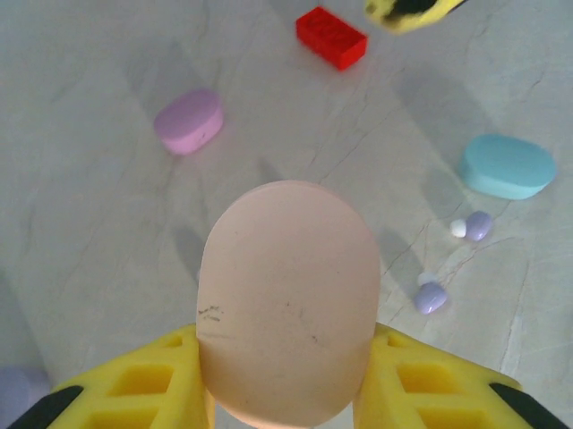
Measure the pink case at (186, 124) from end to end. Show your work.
Physical size ≈ 5.7 cm
Edges: (163, 141), (220, 101)
Apparent size = √((220 − 163)² + (141 − 101)²) = 70 px
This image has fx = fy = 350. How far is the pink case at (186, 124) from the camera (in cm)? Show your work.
Depth = focal length × physical size / apparent size = 350 × 5.7 / 70 = 28.5 cm
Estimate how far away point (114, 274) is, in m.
0.256
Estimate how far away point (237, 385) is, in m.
0.076
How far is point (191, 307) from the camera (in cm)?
24.1
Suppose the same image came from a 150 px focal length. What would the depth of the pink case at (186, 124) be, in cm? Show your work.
Depth = focal length × physical size / apparent size = 150 × 5.7 / 70 = 12.2 cm
